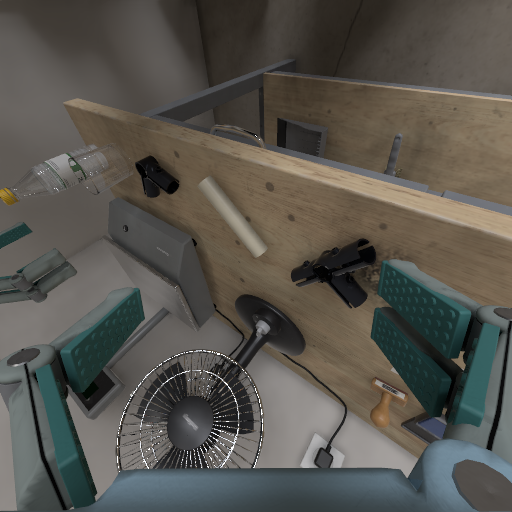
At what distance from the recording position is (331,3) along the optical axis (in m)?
0.859

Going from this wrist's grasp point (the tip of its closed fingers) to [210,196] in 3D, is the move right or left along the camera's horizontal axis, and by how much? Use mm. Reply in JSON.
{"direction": "left", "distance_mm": 73}

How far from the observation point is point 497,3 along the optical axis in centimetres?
66.2

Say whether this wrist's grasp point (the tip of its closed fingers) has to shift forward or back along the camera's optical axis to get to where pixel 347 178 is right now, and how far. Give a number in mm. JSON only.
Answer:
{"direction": "forward", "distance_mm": 156}

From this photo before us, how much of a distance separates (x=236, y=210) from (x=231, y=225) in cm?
2.6

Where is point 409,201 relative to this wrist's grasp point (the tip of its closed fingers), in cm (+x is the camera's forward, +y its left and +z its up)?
(12.1, -15.4, 7.9)

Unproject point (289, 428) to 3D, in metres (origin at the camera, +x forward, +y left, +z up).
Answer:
(0.663, -0.090, -0.464)

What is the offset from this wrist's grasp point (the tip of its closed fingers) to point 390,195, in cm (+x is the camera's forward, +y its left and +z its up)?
(13.0, -14.0, 8.7)

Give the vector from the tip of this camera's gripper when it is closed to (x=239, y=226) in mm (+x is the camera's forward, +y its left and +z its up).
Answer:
(272, 28, 72)

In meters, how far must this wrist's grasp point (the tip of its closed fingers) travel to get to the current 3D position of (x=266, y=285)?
0.391

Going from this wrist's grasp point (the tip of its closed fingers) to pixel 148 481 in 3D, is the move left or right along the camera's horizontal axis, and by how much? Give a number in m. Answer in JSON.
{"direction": "left", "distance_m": 0.017}

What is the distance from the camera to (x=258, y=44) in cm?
108.3

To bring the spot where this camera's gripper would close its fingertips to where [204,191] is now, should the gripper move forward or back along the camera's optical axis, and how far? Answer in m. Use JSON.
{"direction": "forward", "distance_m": 0.261}

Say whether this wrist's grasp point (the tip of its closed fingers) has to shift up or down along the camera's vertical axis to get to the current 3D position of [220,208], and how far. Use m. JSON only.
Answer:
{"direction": "up", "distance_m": 0.100}

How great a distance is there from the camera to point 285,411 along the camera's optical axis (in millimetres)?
690

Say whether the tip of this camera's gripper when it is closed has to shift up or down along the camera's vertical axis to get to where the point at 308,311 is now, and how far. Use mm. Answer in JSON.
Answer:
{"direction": "down", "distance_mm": 85}

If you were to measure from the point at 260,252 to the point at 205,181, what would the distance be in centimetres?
14.2

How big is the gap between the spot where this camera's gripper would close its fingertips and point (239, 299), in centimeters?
49.3

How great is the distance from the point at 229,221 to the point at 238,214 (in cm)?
1.9

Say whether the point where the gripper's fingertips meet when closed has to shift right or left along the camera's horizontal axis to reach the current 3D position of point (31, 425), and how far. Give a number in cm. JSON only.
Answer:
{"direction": "left", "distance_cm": 5.4}
